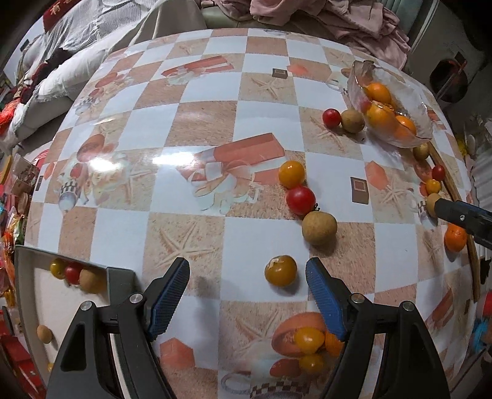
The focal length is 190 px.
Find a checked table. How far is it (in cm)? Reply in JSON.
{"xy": [203, 123], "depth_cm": 17.0}
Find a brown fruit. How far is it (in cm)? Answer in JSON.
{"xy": [319, 228], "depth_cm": 12.1}
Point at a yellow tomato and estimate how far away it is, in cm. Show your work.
Pixel: (281, 271)
Edge pixels: (265, 278), (297, 266)
Apparent size = √((297 − 265)² + (278 − 266)²) = 34 px
Actual size ≈ 2.3 cm
Distance from the camera = focal length × actual size ÷ apparent size = 190 × 2.3 ÷ 34 = 12.9 cm
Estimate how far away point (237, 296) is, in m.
0.128
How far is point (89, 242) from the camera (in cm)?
13.5
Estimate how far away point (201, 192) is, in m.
0.150
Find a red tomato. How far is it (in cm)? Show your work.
Pixel: (301, 196)
Edge pixels: (288, 207), (314, 194)
Apparent size = √((314 − 288)² + (207 − 194)²) = 29 px
Actual size ≈ 2.2 cm
Distance from the camera = focal length × actual size ÷ apparent size = 190 × 2.2 ÷ 29 = 14.4 cm
